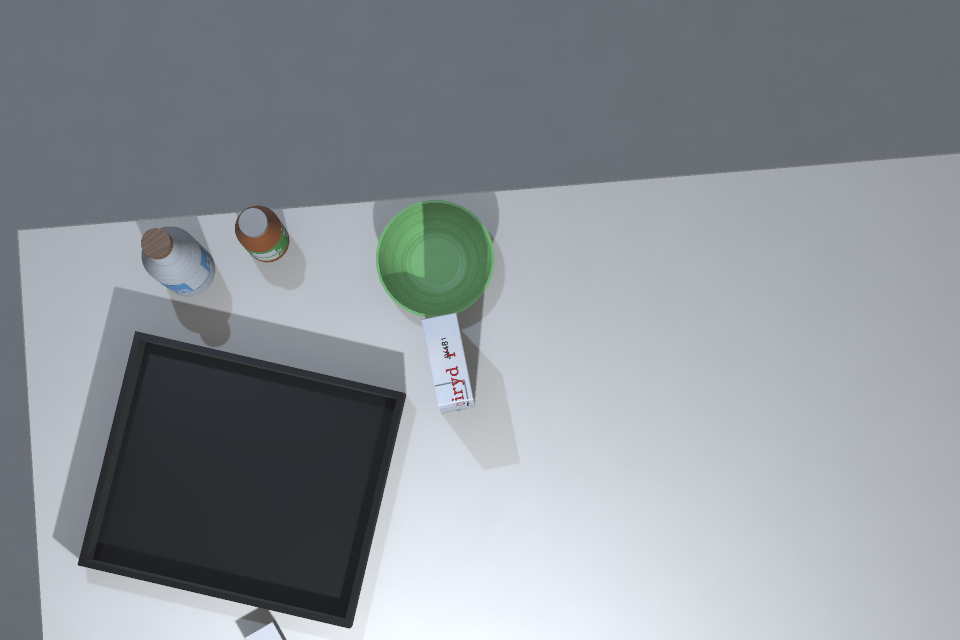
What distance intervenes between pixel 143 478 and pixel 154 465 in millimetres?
19

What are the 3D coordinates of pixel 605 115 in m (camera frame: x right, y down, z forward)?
(0.197, -0.321, 3.221)

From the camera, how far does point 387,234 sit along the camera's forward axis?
226.2cm

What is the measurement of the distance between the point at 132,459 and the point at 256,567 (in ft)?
0.60

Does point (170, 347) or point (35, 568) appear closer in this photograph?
point (170, 347)

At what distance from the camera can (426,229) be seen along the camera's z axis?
7.510ft

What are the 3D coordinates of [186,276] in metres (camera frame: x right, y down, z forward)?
(-0.308, -0.046, 2.152)

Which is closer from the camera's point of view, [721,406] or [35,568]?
[721,406]

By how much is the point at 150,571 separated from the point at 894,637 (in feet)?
2.70

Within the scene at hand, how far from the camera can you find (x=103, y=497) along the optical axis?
223.9 cm

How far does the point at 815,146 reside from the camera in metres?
3.21

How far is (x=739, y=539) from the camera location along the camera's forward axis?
7.423 feet

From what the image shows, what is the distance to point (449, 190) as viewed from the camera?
3210mm

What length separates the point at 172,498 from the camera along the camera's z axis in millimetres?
2265

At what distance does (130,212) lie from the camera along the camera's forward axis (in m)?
3.21

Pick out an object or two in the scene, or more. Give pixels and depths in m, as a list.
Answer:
- tray (242,479): 2.267 m
- bottle (177,260): 2.119 m

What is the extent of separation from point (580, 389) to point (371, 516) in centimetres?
27.3
